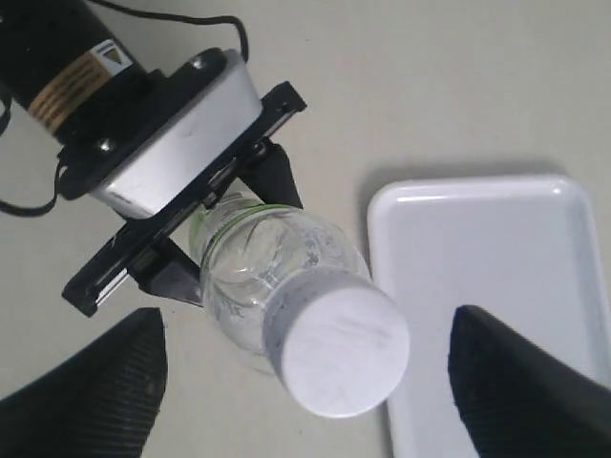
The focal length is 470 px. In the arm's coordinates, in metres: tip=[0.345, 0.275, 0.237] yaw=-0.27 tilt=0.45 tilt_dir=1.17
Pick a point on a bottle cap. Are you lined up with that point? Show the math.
Bottle cap: at (334, 346)
Where the gripper would land: (308, 338)
Gap right in the picture ≈ 0.008 m
Gap up in the picture ≈ -0.002 m
Picture right, in the arm's axes = (cos(yaw), sin(yaw)) = (cos(-0.27), sin(-0.27)) = (0.964, -0.267)
Picture up, in the arm's axes = (-sin(yaw), cos(yaw)) = (0.267, 0.964)
Move = gap right × picture right + gap up × picture up = 0.008 × (0.964, -0.267) + (-0.002) × (0.267, 0.964) = (0.007, -0.004) m
Goal = tip + move = (0.345, 0.275) + (0.007, -0.004) = (0.352, 0.271) m
Distance to move = √(0.007² + (-0.004)²) = 0.008 m
Lined up (within 0.02 m)? 0.008 < 0.02, so yes
